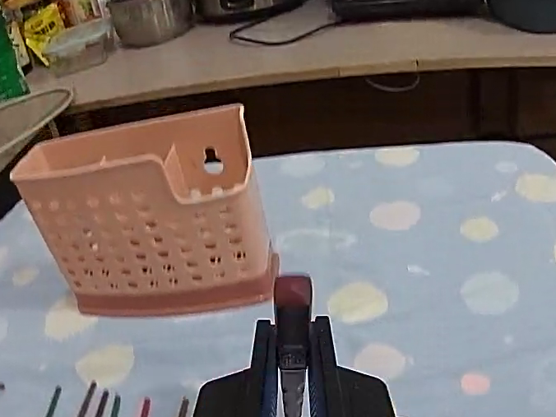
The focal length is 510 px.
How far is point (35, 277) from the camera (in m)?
0.483
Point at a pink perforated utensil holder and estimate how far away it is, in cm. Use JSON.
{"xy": [147, 213], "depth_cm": 35.9}
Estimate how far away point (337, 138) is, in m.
0.902
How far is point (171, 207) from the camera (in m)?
0.356
